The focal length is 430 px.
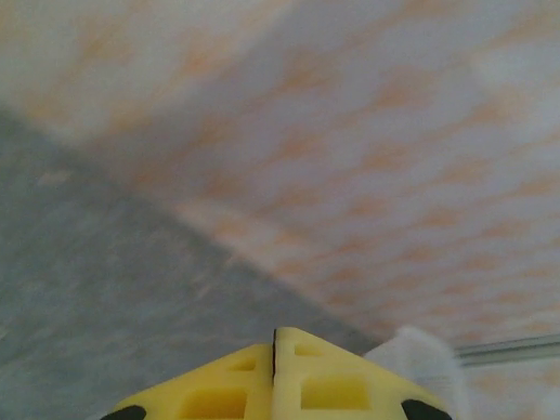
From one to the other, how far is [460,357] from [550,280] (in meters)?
0.337

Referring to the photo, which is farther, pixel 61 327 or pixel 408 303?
pixel 408 303

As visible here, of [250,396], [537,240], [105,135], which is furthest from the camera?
[537,240]

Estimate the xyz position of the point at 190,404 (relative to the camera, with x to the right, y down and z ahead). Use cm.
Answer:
(-1.4, 3.1, 6.9)

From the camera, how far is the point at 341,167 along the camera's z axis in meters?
0.494

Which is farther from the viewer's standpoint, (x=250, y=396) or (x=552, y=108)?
(x=552, y=108)

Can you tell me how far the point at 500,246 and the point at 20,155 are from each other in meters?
0.620

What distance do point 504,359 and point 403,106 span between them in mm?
709

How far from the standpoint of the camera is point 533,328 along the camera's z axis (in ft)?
2.708

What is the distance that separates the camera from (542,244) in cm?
59.2

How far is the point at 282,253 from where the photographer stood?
0.666 metres

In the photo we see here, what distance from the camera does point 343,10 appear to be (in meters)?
0.339

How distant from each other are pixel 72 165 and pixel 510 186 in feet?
1.682

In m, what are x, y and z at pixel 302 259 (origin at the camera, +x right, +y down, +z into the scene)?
(0.035, 0.077, 0.674)

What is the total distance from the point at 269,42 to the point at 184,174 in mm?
217

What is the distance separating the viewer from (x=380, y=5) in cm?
33.4

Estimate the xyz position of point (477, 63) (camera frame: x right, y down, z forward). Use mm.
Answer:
(172, -128, 370)

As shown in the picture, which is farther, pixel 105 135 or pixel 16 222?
pixel 105 135

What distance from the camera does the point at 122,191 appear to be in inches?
20.95

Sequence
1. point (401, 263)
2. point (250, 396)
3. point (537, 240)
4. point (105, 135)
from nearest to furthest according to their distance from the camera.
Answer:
point (250, 396)
point (105, 135)
point (537, 240)
point (401, 263)

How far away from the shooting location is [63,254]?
0.449m

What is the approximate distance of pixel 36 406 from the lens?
0.385 m

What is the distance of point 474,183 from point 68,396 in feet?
1.605
